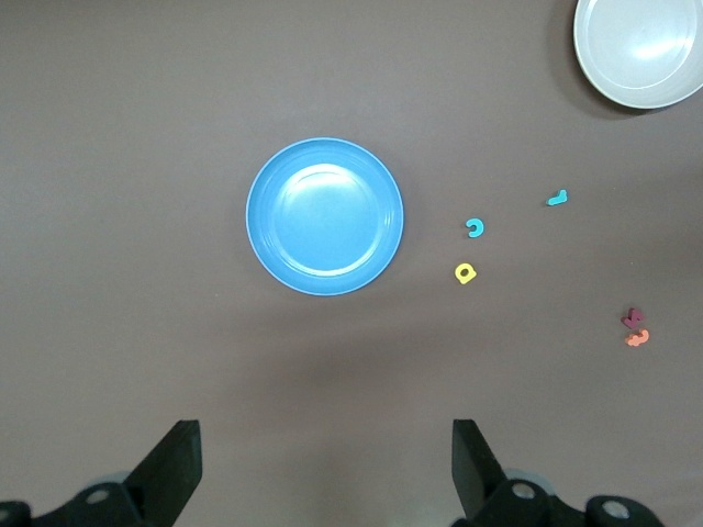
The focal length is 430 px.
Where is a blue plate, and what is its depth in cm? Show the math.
Position in the image: (323, 203)
Edge pixels: (324, 137), (324, 294)
Apparent span = 294 - 137 = 157 px
True span: about 19.8 cm
Depth = focal length * true span / apparent span = 430 * 19.8 / 157 = 54.2 cm
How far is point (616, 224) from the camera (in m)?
0.572
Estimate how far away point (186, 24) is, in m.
0.512
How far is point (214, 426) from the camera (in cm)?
59.9
